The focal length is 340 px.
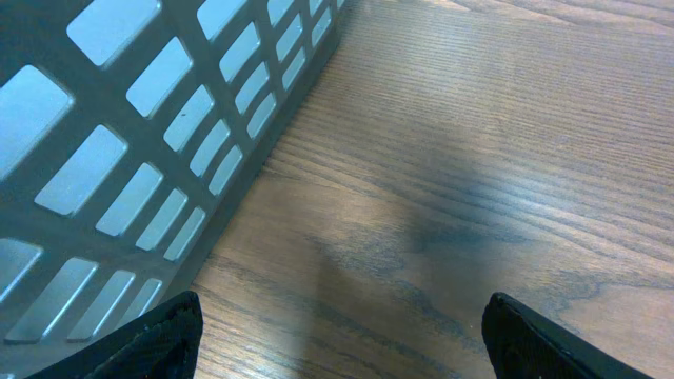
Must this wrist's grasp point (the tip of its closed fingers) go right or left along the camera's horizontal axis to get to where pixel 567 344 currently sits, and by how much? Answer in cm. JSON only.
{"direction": "right", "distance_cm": 4.5}

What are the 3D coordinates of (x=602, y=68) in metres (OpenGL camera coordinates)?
(0.182, 0.084, -0.233)

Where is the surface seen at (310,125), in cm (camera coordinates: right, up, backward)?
(-2.0, 4.4, -23.4)

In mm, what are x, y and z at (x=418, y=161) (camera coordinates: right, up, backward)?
(50, 18, -215)

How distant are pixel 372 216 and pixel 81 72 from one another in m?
0.150

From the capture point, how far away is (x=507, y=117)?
223 mm

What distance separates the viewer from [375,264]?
191 millimetres

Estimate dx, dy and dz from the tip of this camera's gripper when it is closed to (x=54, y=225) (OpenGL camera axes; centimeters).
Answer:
(-8.4, 2.3, -0.6)

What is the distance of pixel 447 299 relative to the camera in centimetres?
18.0

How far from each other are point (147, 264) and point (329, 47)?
189 millimetres

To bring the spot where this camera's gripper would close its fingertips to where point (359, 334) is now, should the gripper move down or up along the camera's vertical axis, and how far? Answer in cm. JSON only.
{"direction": "down", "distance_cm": 4.1}

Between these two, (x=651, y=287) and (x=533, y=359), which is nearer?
(x=533, y=359)

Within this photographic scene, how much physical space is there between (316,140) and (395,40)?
0.346 feet

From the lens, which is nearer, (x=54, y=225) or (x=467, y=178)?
(x=54, y=225)

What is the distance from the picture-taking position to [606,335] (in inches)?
6.55

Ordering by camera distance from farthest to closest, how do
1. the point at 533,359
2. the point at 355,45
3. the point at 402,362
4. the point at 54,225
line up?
the point at 355,45 → the point at 402,362 → the point at 54,225 → the point at 533,359

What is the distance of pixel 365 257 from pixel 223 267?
0.082 metres

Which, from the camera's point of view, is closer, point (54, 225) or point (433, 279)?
point (54, 225)

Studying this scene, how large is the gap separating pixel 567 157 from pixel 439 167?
78mm

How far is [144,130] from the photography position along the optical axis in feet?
0.395

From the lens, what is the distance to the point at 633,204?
0.629 feet

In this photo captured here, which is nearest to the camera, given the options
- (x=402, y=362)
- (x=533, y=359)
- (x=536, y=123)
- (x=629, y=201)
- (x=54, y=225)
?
(x=533, y=359)

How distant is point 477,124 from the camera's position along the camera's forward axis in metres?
0.223

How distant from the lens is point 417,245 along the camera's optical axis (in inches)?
7.60

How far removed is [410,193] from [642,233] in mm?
127

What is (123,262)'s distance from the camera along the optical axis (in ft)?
0.441

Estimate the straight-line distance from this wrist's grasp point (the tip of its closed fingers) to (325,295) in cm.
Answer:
9.4
